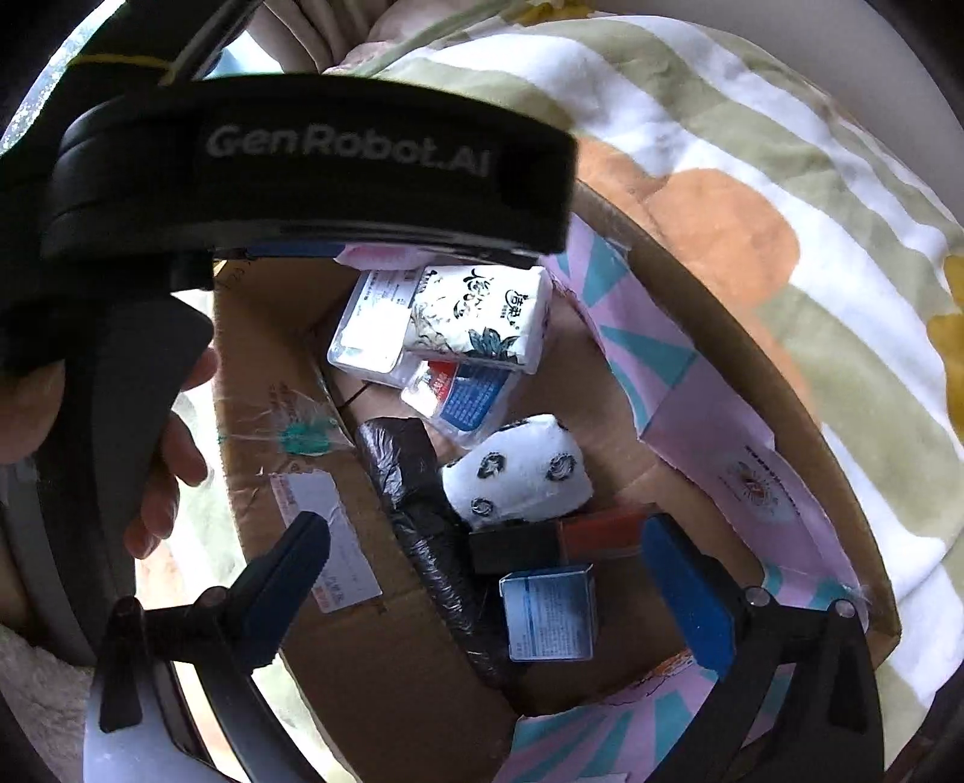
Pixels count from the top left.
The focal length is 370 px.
The longest visible dimension of the panda pouch is 64 millimetres.
A gripper closing on the panda pouch needs an opening of about 41 millimetres.
A straight line from the lipstick at column 579, row 539 to the panda pouch at column 519, row 470 would be 39 millimetres long.
From where the picture was taken, the lipstick is about 143 millimetres away.
